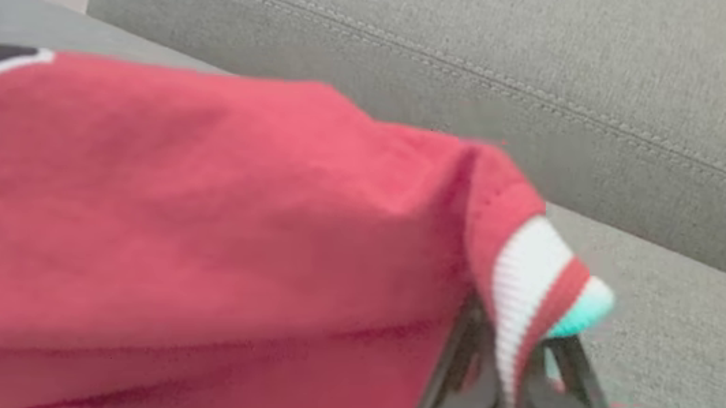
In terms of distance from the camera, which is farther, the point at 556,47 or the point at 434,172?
the point at 556,47

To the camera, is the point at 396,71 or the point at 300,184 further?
the point at 396,71

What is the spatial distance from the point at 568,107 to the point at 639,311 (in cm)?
19.4

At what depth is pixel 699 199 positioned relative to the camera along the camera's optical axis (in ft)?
1.210

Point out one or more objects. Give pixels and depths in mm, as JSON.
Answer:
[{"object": "garment", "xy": [40, 240], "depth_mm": 104}]

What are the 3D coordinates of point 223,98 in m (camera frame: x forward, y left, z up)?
(0.105, 0.020, 0.015)

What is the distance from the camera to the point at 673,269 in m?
0.254

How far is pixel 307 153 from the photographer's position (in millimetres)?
99

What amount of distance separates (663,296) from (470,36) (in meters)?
0.230

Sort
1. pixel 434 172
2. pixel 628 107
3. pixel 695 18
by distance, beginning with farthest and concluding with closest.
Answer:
pixel 695 18
pixel 628 107
pixel 434 172

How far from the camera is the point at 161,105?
10.3 centimetres

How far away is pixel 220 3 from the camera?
45.2 centimetres

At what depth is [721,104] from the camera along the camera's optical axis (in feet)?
1.251

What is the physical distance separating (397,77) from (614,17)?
0.481 ft

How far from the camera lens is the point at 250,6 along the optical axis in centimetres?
44.6

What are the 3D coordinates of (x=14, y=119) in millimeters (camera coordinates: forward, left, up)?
(103, 46, 11)

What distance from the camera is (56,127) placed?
4.05 inches

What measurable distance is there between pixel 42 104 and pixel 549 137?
32.7cm
